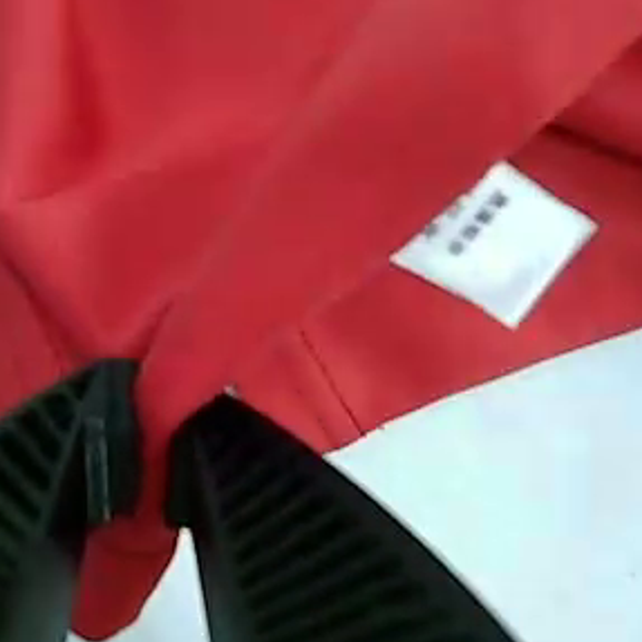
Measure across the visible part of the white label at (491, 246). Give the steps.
Actual size ≈ 2.8 cm
Edge pixels: (453, 294), (540, 186)
Apparent size = √((540 − 453)² + (294 − 186)²) = 139 px
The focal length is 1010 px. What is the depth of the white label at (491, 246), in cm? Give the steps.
Depth = focal length × actual size ÷ apparent size = 1010 × 2.8 ÷ 139 = 20.3 cm
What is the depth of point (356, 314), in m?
0.21
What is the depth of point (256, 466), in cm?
11.5
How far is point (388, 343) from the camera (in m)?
0.21
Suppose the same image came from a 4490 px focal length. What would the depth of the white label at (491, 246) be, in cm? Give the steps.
Depth = focal length × actual size ÷ apparent size = 4490 × 2.8 ÷ 139 = 90.4 cm
